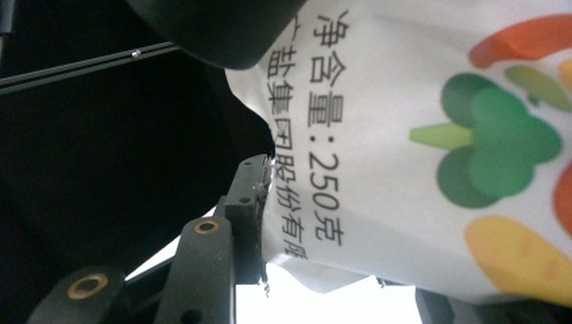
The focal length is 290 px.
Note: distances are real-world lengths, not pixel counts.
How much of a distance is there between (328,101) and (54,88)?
993 mm

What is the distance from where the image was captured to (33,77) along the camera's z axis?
0.766 meters

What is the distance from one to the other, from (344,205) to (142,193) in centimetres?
102.3

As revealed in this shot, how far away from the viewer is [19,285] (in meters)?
0.755

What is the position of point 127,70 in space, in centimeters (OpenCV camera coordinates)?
(-50.1, -28.8, 92.5)

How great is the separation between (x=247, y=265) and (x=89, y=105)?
969 millimetres

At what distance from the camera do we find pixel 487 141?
5.2cm

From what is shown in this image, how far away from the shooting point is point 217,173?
3.792 ft

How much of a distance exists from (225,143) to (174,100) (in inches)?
10.13

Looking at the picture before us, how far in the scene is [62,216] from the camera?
817mm

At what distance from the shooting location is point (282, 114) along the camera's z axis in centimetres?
6.8

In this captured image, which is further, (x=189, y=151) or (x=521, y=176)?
(x=189, y=151)

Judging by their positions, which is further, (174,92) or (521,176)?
(174,92)

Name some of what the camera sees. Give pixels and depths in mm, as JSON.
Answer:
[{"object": "white printed bag", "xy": [418, 135], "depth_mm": 56}]

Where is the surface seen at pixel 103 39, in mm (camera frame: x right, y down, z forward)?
(-551, -368, 880)

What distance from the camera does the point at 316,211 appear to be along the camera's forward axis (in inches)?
2.69

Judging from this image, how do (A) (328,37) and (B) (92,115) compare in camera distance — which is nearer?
(A) (328,37)

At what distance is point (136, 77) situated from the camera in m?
0.943
